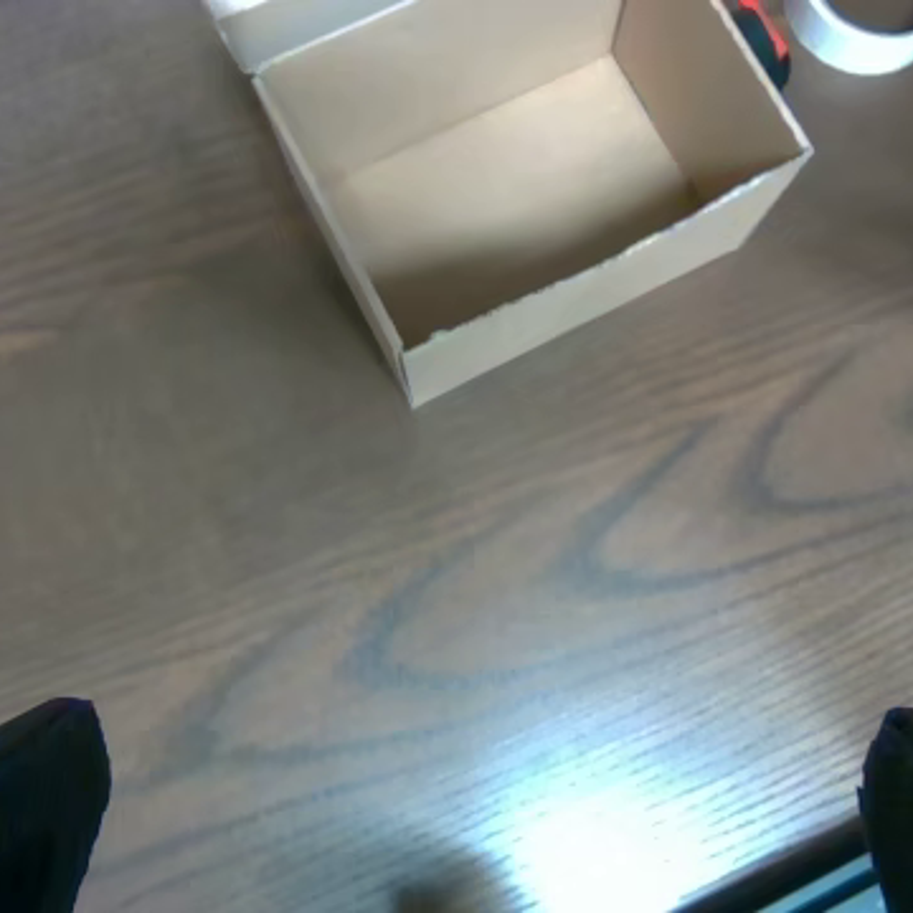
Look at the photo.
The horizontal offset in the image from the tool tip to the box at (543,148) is 3 cm right.
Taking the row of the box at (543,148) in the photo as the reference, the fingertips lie below it.
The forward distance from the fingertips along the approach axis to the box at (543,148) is 40 cm.
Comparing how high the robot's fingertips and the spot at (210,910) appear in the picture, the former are higher.
